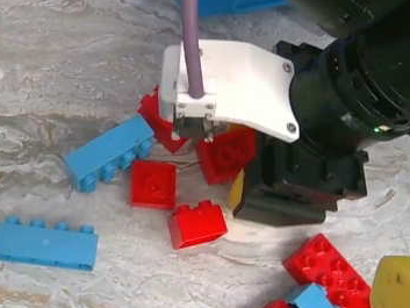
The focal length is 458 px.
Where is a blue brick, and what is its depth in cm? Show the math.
Pixel: (44, 244)
Endpoints: (42, 264), (46, 226)
Size in the image = √((46 − 42)² + (264 − 226)²) = 38 px
Real size ≈ 2.3 cm
Distance from the camera = focal length × real size / size in the image = 458 × 2.3 / 38 = 27.7 cm
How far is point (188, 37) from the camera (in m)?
0.223
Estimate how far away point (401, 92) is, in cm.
20.7
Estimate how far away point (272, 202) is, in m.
0.272
